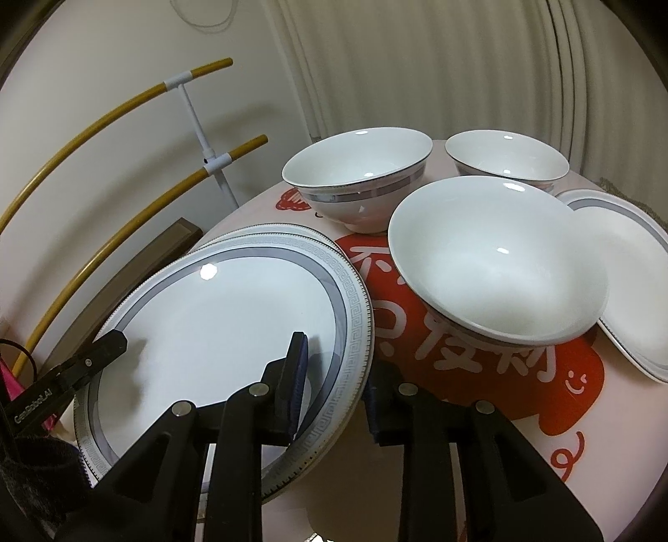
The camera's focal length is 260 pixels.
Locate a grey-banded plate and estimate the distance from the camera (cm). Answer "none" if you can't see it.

[217, 317], 17.2 centimeters

